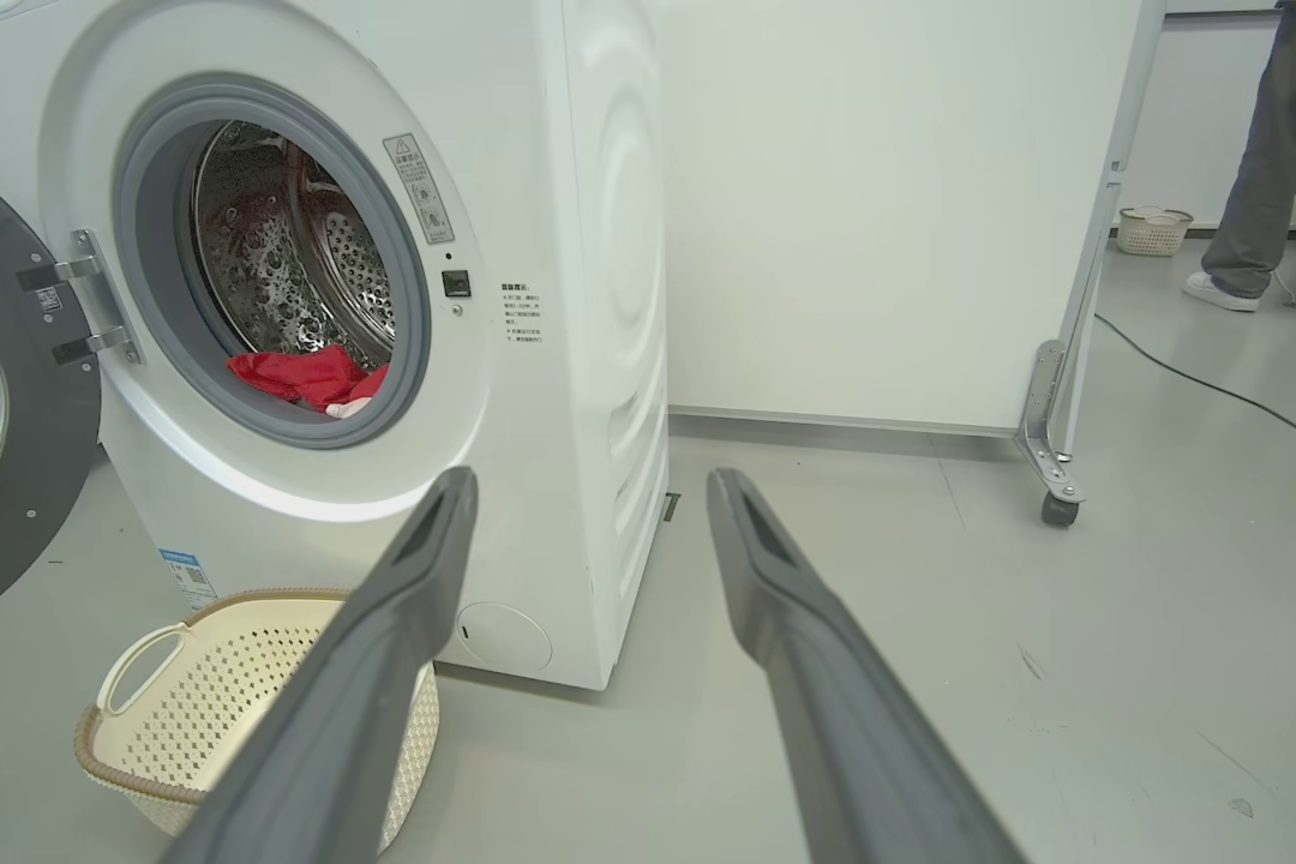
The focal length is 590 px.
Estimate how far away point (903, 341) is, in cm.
93.5
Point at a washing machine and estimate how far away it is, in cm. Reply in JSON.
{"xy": [325, 235], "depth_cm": 81.9}
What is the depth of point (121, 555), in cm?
99.6
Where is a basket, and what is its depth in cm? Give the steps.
Pixel: (155, 745)
Opposite edges: (118, 790), (259, 590)
Span in pixels = sqrt((259 - 118)^2 + (790 - 590)^2) = 245 px
True span ≈ 22.7 cm
Distance from the camera = focal length * true span / span in pixels = 590 * 22.7 / 245 = 54.7 cm
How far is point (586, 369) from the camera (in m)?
0.493
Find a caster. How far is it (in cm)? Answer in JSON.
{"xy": [1056, 511], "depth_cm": 83.5}
